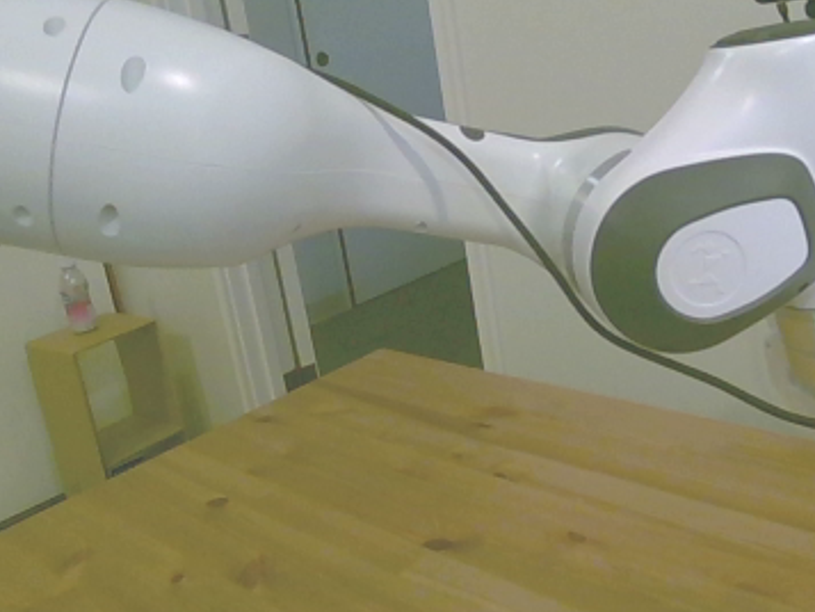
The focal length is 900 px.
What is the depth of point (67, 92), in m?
0.331
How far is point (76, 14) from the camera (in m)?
0.337
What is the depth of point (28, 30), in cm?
32.6
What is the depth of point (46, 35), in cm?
32.7
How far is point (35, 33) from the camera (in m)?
0.326
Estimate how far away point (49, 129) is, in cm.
32.2
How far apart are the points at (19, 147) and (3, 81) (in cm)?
2.4
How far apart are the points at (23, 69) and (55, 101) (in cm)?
1.6
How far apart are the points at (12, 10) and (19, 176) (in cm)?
6.2
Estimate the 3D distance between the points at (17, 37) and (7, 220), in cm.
6.8
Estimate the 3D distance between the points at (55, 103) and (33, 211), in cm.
4.3
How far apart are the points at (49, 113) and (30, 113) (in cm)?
0.6
